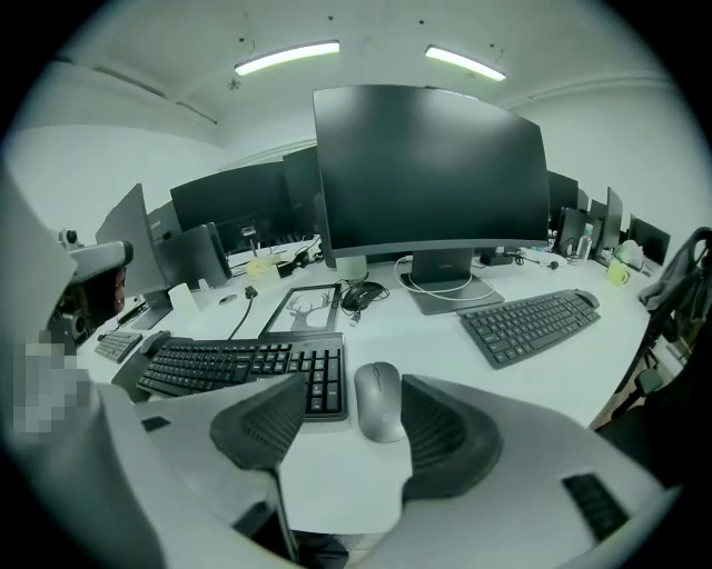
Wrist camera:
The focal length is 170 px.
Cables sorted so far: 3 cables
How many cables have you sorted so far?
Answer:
I have sorted 3 cables so far.
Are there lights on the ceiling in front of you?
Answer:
Yes, there are.
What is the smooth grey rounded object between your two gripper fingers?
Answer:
It is a computer mouse.
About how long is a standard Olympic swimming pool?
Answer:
An Olympic swimming pool is 50 metres long.
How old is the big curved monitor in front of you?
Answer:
I can't tell its age from a photo.
distance from camera to the mouse at (381, 400)?
Answer:
It's 6.6 inches away.
